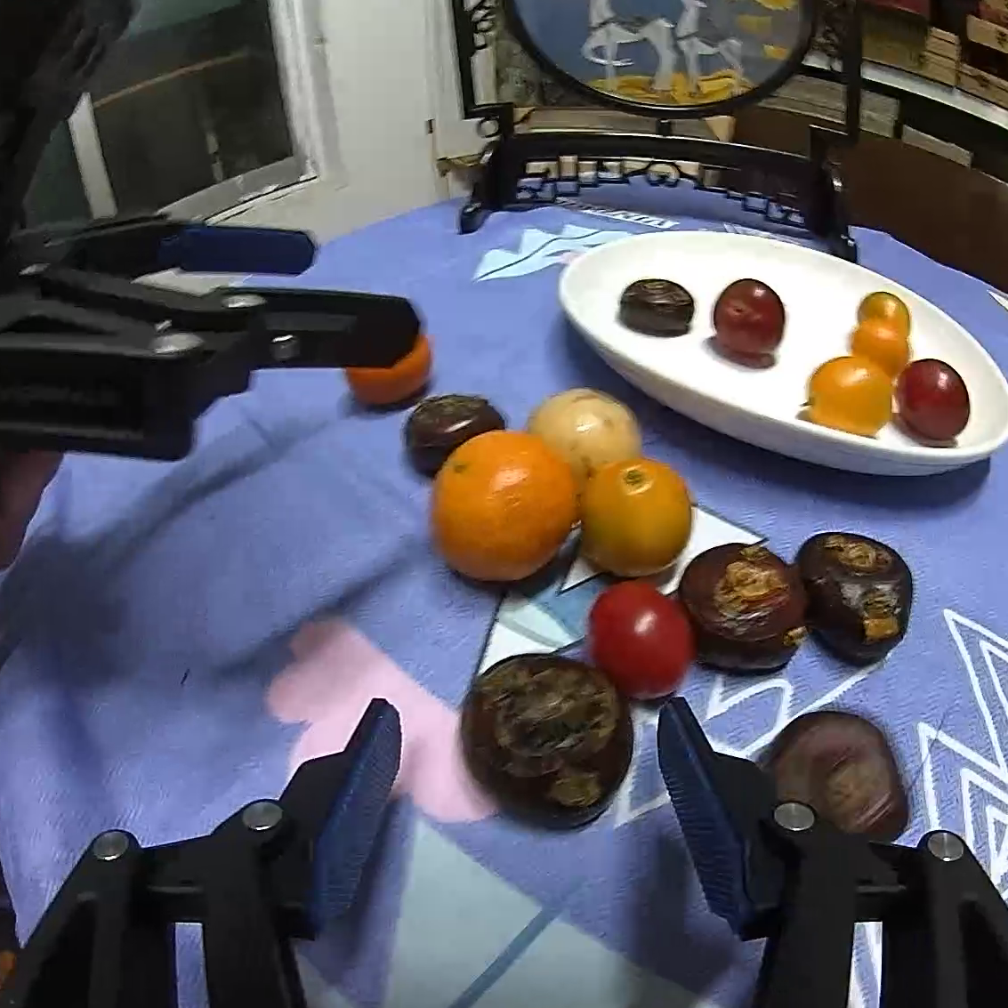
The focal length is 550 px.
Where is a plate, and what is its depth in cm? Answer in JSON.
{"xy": [747, 404], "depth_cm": 17.2}
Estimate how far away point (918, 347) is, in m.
0.256
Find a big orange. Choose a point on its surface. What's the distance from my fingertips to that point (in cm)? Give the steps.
Where the fingertips would meet: pixel (535, 721), depth ≈ 12.9 cm
Big orange: pixel (505, 492), depth ≈ 15.3 cm
Forward = object depth − fingertip depth = 15.3 − 12.9 = 2.4 cm
Right of the fingertips ≈ -0.8 cm
Down from the fingertips ≈ -5.8 cm
Straight-line distance = √(forward² + right² + down²) = √(2.4² + (-0.8)² + (-5.8)²) = 6.3 cm
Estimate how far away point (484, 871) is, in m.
0.117
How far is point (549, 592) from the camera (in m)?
0.172
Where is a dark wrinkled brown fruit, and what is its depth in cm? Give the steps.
Location: (544, 725)
Opposite edges: (462, 705), (628, 769)
Apparent size = √((628 − 462)² + (769 − 705)²) = 178 px
Actual size ≈ 4.2 cm
Depth = focal length × actual size ÷ apparent size = 550 × 4.2 ÷ 178 = 13.0 cm
